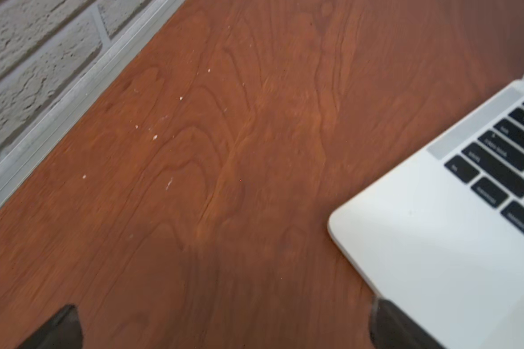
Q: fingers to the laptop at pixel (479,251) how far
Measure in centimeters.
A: That's about 16 cm.
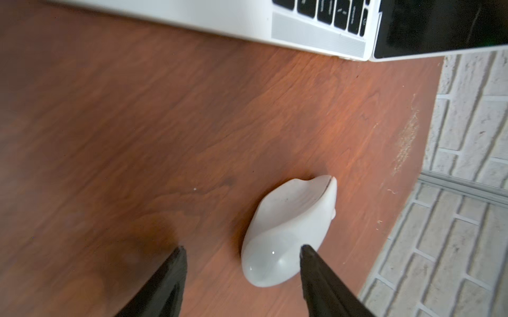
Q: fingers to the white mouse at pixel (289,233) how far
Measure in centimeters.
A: That's about 4 cm.
